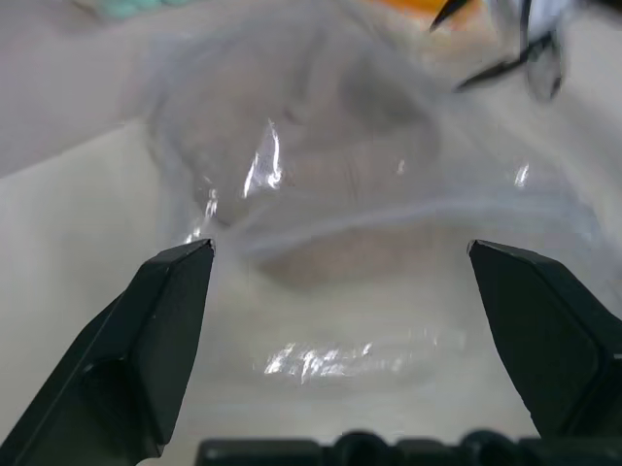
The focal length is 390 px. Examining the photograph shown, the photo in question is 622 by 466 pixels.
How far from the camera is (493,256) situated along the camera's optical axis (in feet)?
0.30

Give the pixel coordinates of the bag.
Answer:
(368, 205)

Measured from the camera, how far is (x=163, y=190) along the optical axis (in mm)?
266

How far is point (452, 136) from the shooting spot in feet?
1.11

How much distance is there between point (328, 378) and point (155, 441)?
15.9 centimetres

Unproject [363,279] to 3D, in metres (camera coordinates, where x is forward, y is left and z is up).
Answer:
(0.250, -0.035, -0.030)

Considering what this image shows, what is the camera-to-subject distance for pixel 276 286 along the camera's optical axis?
0.788ft

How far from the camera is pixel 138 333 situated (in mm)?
60

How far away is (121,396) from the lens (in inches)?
2.38

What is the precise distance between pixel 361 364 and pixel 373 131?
197mm

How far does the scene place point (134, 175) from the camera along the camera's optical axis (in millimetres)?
270

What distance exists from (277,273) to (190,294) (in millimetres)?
164

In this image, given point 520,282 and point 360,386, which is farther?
point 360,386

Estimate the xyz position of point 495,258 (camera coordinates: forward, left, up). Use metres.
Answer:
(0.091, -0.044, -0.006)

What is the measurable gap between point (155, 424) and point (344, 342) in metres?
0.17

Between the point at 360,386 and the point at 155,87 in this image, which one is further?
the point at 155,87

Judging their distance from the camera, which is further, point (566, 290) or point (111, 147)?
point (111, 147)

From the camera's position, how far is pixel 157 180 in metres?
0.27
